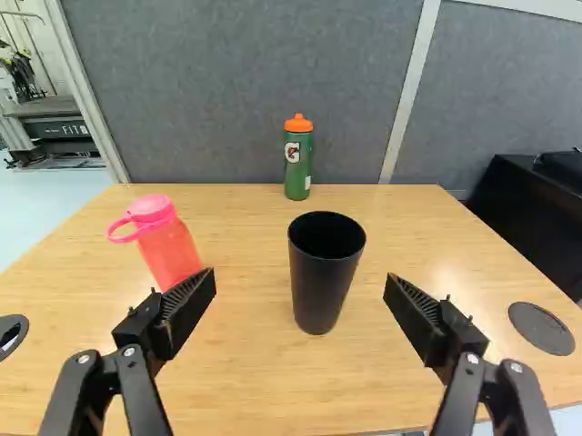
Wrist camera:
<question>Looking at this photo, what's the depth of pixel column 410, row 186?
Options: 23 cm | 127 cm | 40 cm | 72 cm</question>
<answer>72 cm</answer>
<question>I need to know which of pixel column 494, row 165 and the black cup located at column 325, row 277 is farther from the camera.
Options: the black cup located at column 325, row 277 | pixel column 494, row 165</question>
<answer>pixel column 494, row 165</answer>
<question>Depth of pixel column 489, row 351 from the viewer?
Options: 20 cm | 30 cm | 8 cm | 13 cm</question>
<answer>30 cm</answer>
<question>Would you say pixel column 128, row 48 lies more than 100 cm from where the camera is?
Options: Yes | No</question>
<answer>No</answer>
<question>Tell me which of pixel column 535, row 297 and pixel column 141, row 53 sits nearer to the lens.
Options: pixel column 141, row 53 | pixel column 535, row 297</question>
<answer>pixel column 535, row 297</answer>
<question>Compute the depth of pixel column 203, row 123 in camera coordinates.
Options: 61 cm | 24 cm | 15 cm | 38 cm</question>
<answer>61 cm</answer>
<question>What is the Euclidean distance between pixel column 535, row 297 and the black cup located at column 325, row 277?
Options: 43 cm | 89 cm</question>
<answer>43 cm</answer>
